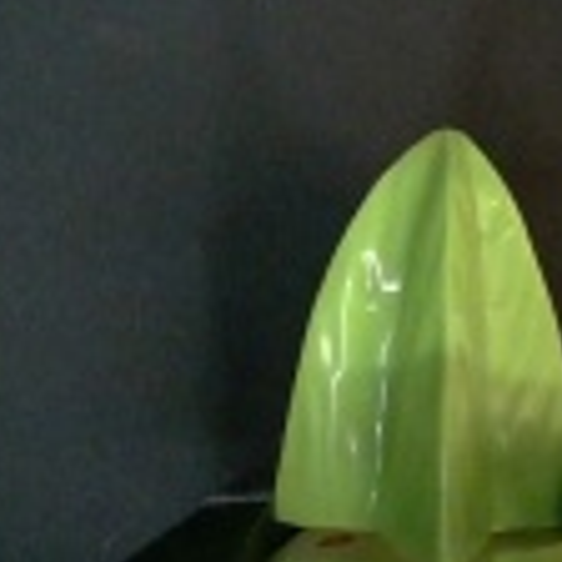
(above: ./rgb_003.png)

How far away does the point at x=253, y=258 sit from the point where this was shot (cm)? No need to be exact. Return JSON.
{"result_cm": 15}

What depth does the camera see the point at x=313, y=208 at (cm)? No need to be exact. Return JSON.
{"result_cm": 15}

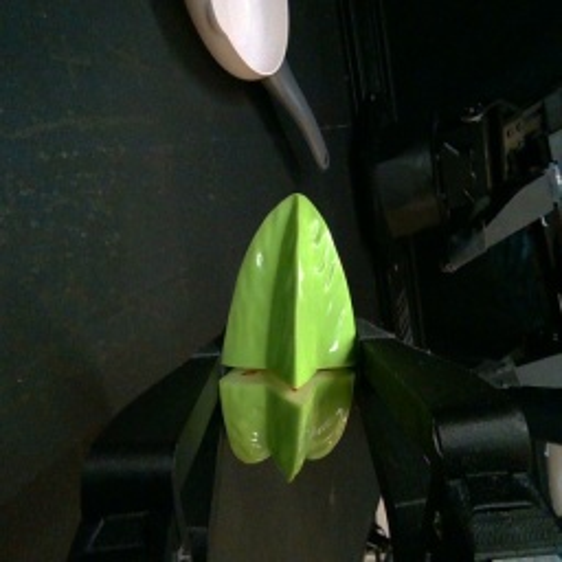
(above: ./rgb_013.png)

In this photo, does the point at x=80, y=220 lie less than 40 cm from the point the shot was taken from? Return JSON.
{"result": true}

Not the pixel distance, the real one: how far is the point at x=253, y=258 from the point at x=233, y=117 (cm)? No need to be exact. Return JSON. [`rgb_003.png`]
{"result_cm": 2}

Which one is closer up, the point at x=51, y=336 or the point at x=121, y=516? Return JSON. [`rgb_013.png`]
{"result": "point at x=121, y=516"}

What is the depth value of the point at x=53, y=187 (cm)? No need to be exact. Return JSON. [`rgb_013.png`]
{"result_cm": 15}

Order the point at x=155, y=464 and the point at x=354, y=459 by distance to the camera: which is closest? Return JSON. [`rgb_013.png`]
{"result": "point at x=155, y=464"}

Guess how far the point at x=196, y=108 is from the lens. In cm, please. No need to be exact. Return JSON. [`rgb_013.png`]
{"result_cm": 22}

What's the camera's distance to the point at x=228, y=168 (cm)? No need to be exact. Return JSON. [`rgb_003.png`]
{"result_cm": 15}

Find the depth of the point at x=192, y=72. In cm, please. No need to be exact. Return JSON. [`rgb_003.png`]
{"result_cm": 15}

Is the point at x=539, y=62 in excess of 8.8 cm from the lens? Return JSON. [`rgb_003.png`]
{"result": true}

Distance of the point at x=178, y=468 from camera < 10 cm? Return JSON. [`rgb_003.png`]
{"result": false}

